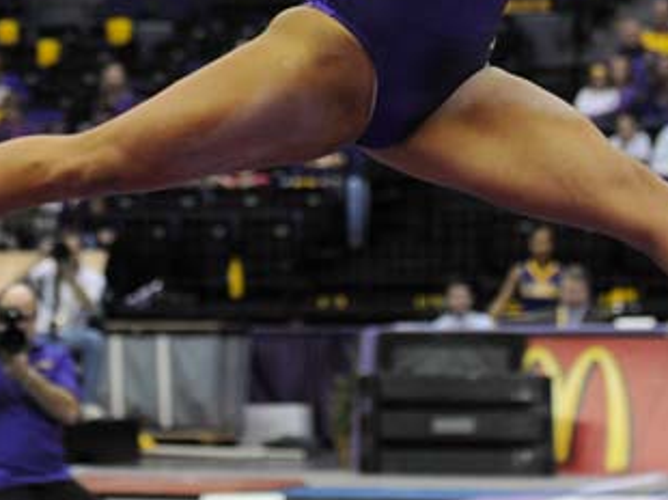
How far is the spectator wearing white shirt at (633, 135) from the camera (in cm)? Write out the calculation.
Edge pixels: (613, 122), (651, 152)
True size ≈ 31.3 cm
Apparent size = √((651 − 613)² + (152 − 122)²) = 48 px
Focal length ≈ 2340 px
Depth = focal length × true size / apparent size = 2340 × 31.3 / 48 = 1525.9 cm
